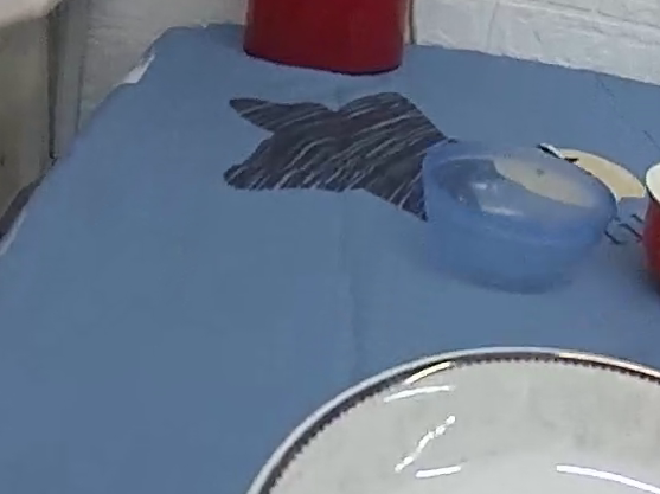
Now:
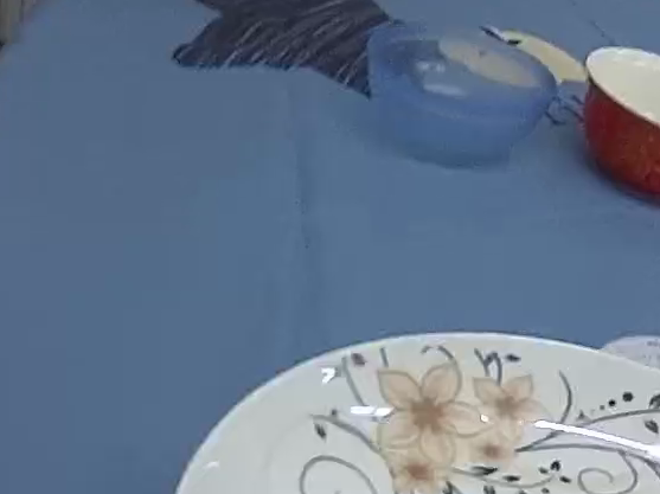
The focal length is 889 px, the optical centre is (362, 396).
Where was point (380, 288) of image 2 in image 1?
hidden
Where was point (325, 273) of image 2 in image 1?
hidden
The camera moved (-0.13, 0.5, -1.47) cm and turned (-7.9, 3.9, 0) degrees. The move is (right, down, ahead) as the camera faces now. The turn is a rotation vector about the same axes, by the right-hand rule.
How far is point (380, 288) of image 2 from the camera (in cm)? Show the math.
Same point in image 1: hidden, so can't triangulate
Estimated depth ≈ 36.6 cm
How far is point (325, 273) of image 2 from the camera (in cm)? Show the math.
Same point in image 1: hidden, so can't triangulate
Estimated depth ≈ 36.6 cm
